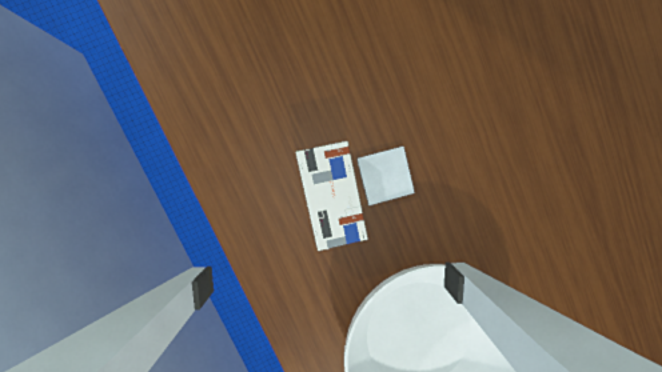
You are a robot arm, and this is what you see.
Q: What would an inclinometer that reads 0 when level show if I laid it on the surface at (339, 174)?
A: 0°.
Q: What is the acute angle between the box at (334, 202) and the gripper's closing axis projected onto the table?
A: 79°.
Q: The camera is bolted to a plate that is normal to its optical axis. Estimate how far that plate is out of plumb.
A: 85°.
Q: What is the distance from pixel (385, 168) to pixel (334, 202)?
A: 0.088 m.
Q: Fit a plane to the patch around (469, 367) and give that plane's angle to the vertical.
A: 46°.
